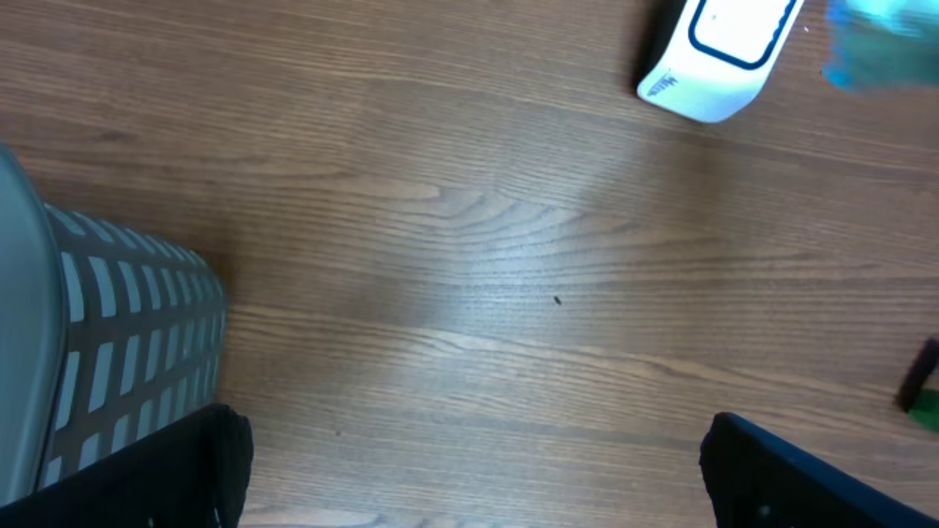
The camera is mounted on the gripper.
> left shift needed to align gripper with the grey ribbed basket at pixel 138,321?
yep
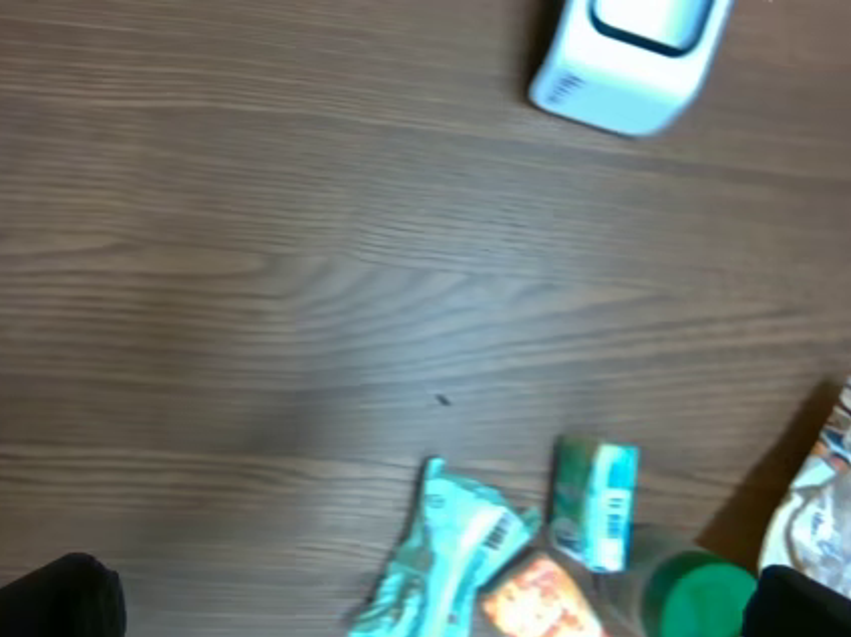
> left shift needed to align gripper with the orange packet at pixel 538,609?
nope
